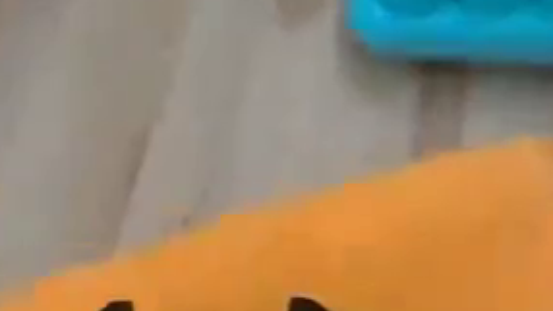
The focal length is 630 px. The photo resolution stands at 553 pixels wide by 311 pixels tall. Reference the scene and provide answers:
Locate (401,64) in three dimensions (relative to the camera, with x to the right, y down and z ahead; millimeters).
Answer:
(36, -26, 201)

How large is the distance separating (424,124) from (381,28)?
0.030 meters

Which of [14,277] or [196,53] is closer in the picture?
[14,277]

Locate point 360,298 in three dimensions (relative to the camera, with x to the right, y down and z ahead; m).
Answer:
(0.017, 0.030, 0.132)

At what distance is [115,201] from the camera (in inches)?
6.91

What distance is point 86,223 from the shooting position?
172 mm

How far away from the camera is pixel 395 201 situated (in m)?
0.144

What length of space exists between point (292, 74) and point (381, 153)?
3.7 cm

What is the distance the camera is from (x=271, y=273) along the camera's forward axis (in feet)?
0.447

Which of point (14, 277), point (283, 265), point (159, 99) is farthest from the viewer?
point (159, 99)

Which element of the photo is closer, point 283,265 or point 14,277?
point 283,265

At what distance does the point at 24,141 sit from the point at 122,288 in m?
0.075

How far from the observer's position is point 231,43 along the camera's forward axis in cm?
20.6

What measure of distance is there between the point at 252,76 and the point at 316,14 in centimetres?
3.1

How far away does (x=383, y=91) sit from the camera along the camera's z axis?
0.640 feet

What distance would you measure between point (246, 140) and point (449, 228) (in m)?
0.068

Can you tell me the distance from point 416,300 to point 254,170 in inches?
2.56

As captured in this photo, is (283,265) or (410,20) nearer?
(283,265)

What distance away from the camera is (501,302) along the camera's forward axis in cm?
13.5

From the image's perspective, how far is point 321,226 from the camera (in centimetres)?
14.2

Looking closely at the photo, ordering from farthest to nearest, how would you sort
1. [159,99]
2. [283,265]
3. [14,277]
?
[159,99]
[14,277]
[283,265]

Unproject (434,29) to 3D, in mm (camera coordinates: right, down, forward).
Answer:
(41, -33, 186)

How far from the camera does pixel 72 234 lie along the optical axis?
0.170 metres
